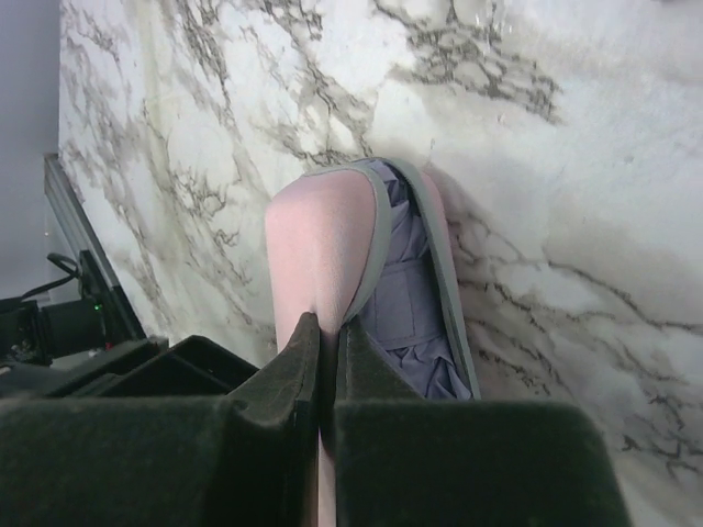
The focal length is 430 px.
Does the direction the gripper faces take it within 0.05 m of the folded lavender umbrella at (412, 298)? yes
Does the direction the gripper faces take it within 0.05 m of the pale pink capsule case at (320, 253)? yes
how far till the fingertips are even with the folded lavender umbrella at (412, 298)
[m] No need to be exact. 0.01
